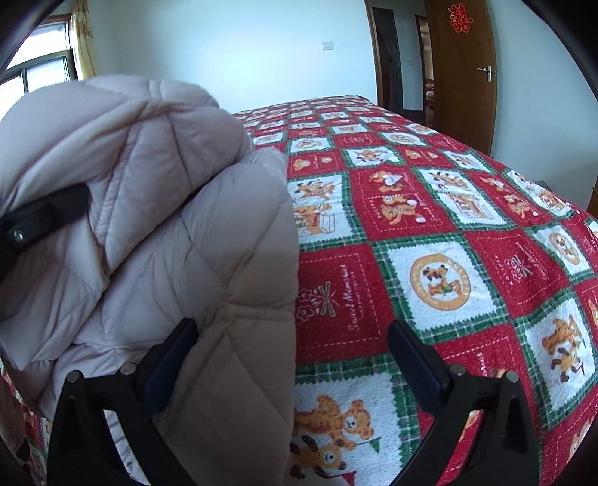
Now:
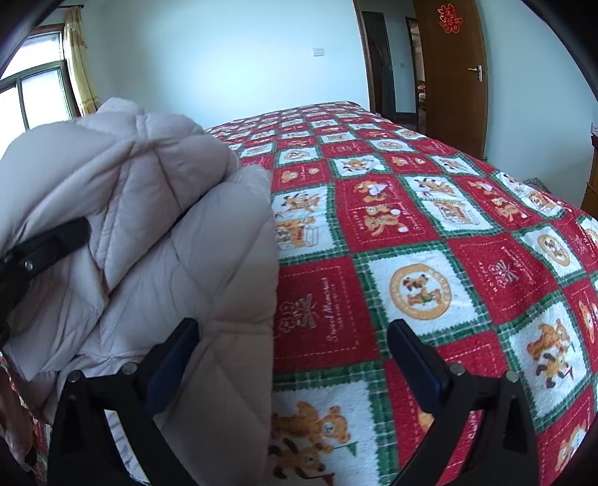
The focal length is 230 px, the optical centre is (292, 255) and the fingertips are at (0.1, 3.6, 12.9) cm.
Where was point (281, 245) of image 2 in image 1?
[297, 231]
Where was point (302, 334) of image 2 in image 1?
[322, 323]
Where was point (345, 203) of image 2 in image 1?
[361, 192]
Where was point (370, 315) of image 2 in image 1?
[391, 304]
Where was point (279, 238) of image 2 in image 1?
[295, 223]
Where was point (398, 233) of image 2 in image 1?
[416, 223]
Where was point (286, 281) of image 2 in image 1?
[303, 268]
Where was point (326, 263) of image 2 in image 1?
[345, 250]
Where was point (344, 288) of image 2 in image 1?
[364, 276]
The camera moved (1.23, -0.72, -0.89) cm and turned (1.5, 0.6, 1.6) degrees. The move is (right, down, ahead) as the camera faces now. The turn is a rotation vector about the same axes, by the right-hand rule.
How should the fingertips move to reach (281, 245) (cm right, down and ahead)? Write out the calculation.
Match in image 1: (297, 231)
Lens distortion: small
With the camera's turn undone = (297, 231) rotated by (-1.5, -0.6, -1.6) degrees = (294, 237)
Disparity in x = 294 - 281 = 13 px
Pixels from centre = 294 - 292 = 2 px
Depth = (focal length * move right - pixels from centre * move ahead) / disparity = (230 * 1.23 - 2 * (-0.89)) / 13 = (282.9 - (-1.78)) / 13 = 284.68 / 13 = 21.9 cm
Right of the camera = (x - centre x) * depth / focal length = (281 - 292) * 21.9 / 230 = -1.0 cm
Down from the camera = (y - centre y) * depth / focal length = (245 - 255) * 21.9 / 230 = -1.0 cm
From the fingertips = (right, down, depth) - fingertips = (-1.0, -1.0, 21.9) - (0.1, 3.6, 12.9) = (-1.1, -4.6, 9.0) cm
Would the fingertips close on that exact spot? no
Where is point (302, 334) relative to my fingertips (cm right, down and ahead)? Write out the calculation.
Match in image 1: (322, 323)
Lens distortion: small
With the camera's turn undone = (322, 323) rotated by (-1.5, -0.6, -1.6) degrees = (322, 329)
Disparity in x = 322 - 302 = 20 px
Pixels from centre = 322 - 292 = 30 px
Depth = (focal length * move right - pixels from centre * move ahead) / disparity = (230 * 1.23 - 30 * (-0.89)) / 20 = (282.9 - (-26.7)) / 20 = 309.6 / 20 = 15.5 cm
Right of the camera ~ 0.8 cm
Down from the camera ~ 5.6 cm
From the fingertips = (right, down, depth) - fingertips = (0.8, 5.6, 15.5) - (0.1, 3.6, 12.9) = (0.7, 2.0, 2.6) cm
Would the fingertips close on that exact spot? no
